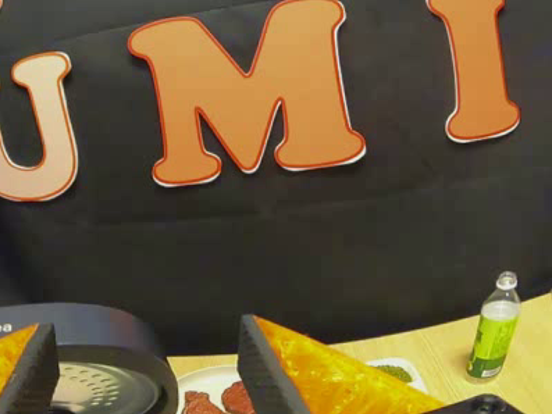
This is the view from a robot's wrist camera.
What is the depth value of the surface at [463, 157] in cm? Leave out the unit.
71.3
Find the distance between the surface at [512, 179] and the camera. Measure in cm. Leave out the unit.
71.7
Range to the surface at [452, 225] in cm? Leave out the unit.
75.3
